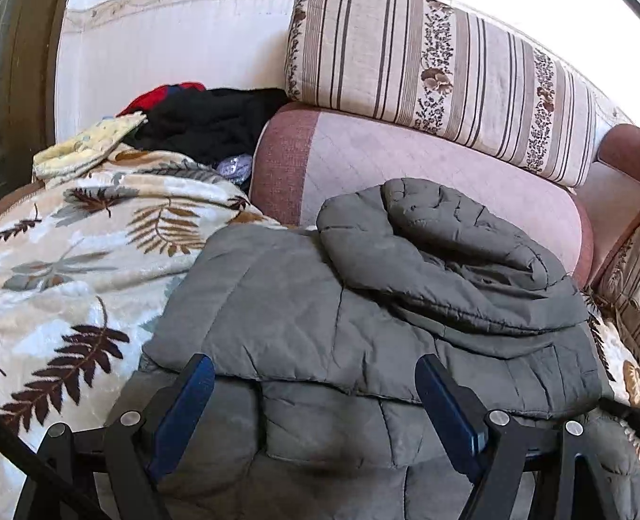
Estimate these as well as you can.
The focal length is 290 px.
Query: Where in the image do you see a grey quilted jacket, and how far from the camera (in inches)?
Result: (298, 321), 7 inches
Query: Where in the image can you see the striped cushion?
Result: (436, 66)
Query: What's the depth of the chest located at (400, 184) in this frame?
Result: I'd need a view that shows the chest, and this one doesn't.
